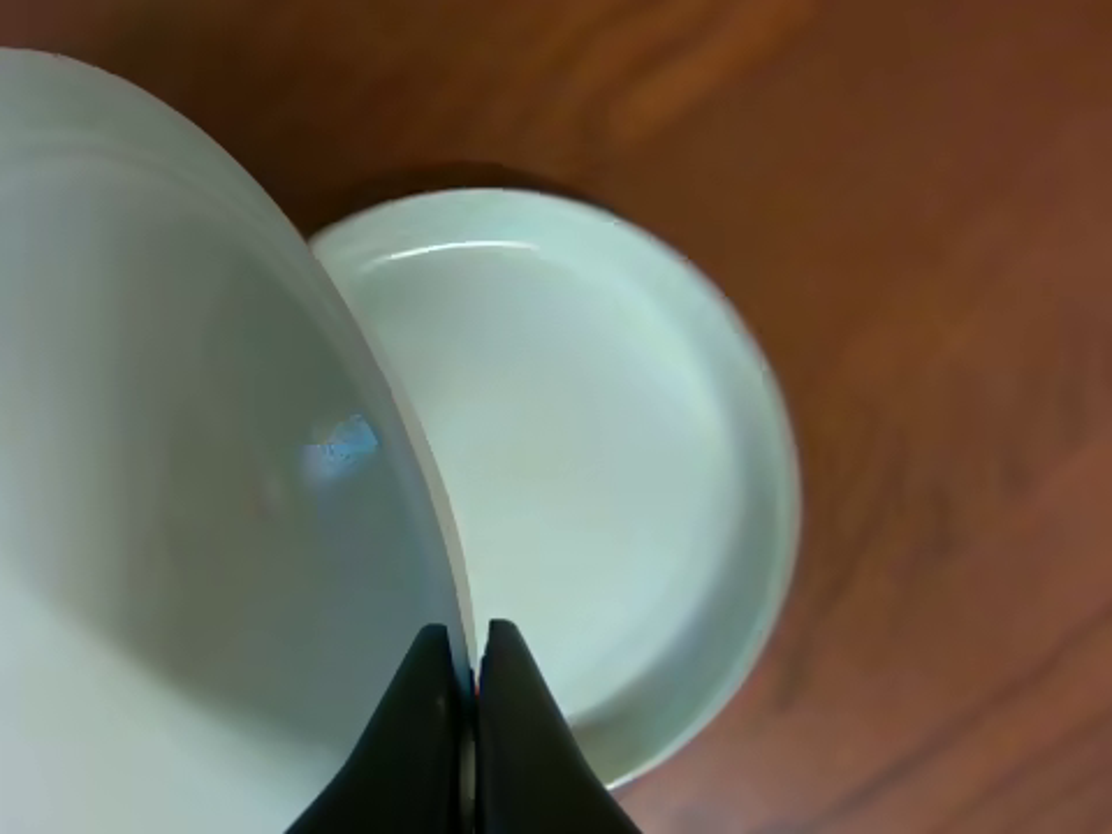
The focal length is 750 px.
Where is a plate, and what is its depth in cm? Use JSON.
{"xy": [566, 348], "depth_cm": 25.1}
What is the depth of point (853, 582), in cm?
25.1
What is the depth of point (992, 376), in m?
0.261
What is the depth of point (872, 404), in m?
0.258
